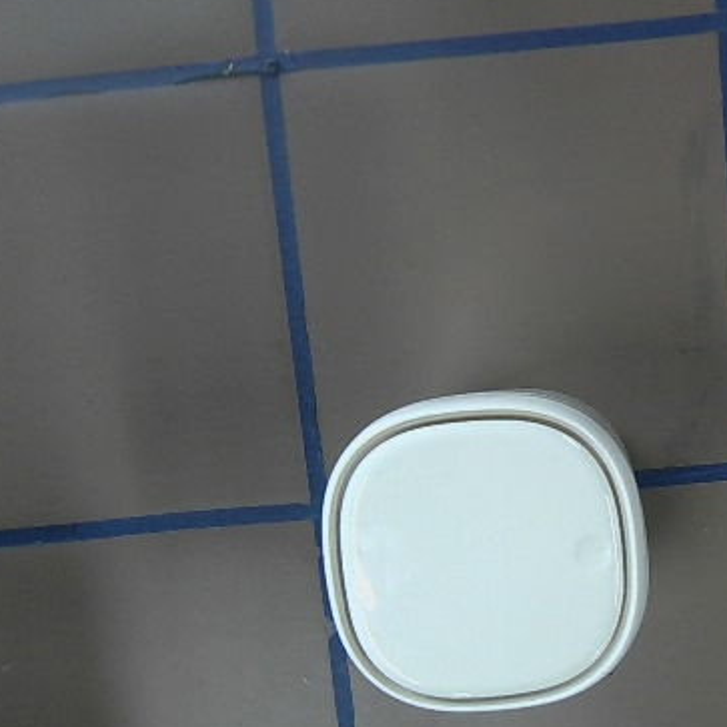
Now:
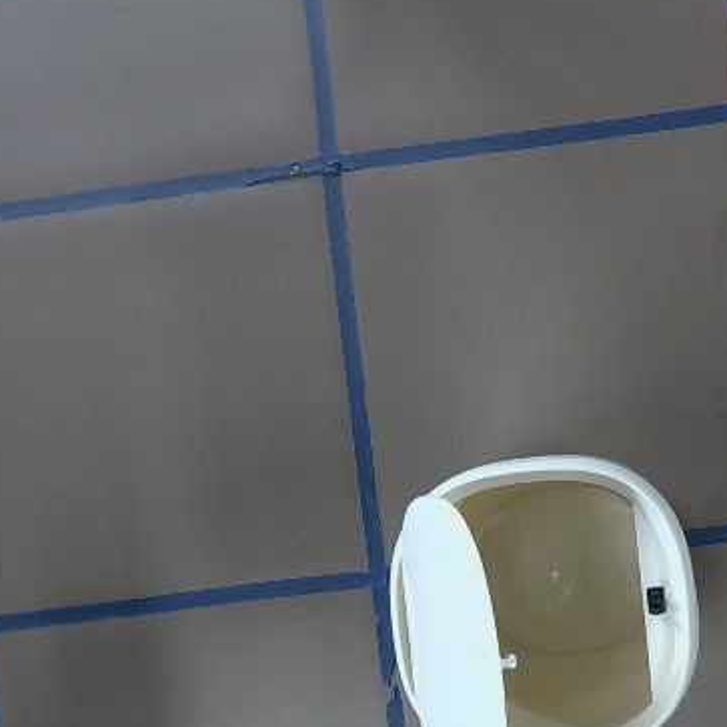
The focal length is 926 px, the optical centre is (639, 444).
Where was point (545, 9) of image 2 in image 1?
out of view
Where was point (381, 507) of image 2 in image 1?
[323, 437]
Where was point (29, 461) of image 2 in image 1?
out of view
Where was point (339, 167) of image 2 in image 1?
[277, 67]
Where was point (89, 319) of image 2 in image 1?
[6, 225]
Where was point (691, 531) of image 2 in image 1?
[648, 472]
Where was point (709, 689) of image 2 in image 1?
[661, 633]
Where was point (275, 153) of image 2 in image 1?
[208, 48]
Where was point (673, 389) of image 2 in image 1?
[634, 322]
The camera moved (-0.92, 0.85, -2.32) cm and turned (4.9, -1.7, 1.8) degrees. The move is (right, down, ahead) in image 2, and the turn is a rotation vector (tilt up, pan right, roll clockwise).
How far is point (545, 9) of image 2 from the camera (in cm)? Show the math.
In image 1: out of view, so can't triangulate
Depth: about 52.6 cm
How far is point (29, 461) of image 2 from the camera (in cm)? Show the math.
In image 1: out of view, so can't triangulate
Depth: about 53.4 cm
